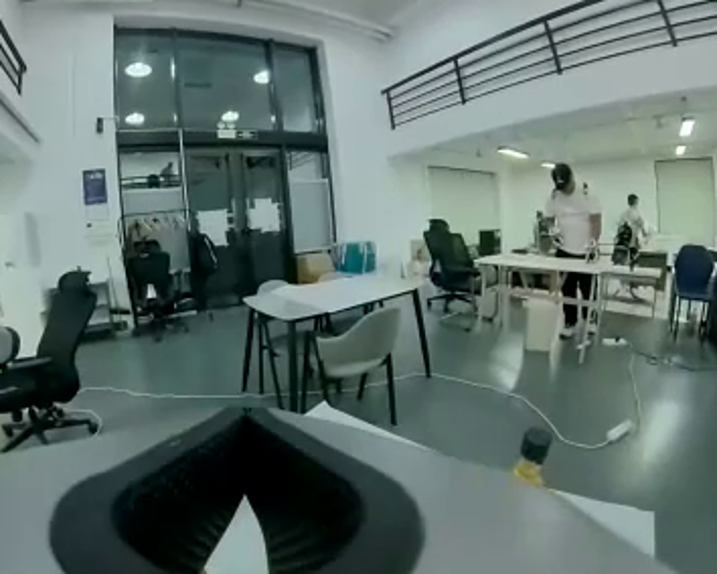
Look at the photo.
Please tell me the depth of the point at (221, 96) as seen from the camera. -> 3.56 m.
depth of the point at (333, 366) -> 1.62 m.
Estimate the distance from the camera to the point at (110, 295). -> 2.89 m.
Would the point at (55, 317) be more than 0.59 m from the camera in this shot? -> Yes.
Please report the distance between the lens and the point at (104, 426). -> 1.49 m.
